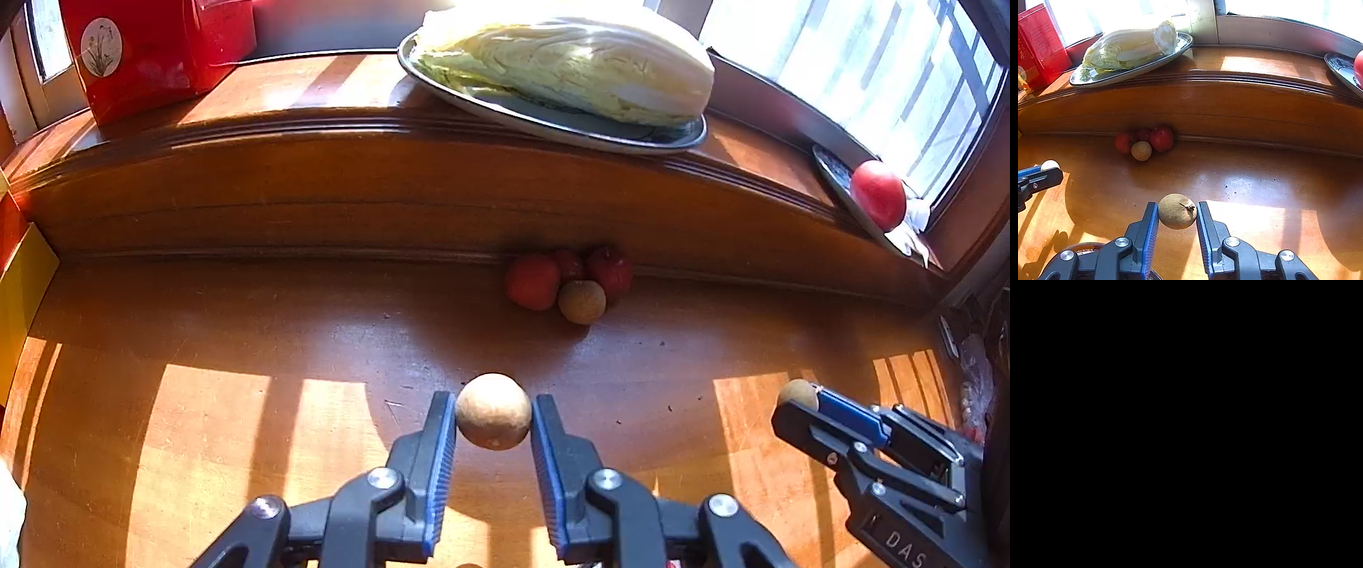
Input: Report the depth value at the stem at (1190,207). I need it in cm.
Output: 11.0 cm
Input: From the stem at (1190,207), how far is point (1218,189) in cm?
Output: 9.2 cm
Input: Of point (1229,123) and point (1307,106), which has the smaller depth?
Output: point (1307,106)
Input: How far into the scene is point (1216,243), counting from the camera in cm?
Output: 7.6 cm
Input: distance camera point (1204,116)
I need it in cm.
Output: 22.0 cm
